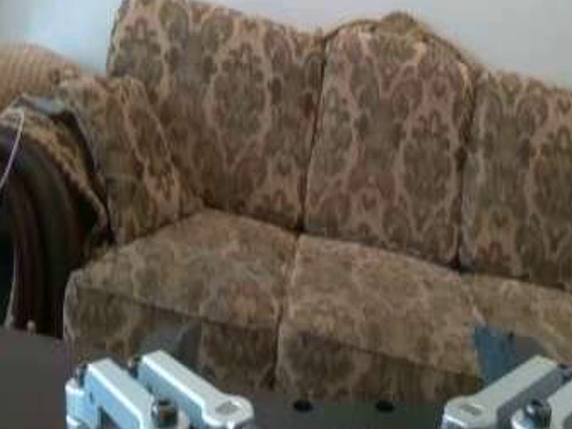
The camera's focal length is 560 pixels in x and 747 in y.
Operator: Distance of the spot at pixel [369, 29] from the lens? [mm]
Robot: 1985 mm
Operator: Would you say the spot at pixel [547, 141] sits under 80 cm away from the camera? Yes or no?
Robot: No
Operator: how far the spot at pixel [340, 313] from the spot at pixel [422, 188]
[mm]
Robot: 652 mm
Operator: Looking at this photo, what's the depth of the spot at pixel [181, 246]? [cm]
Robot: 156.0 cm
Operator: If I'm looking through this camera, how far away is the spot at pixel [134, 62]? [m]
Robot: 1.926 m
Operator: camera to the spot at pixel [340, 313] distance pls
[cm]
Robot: 141.2 cm
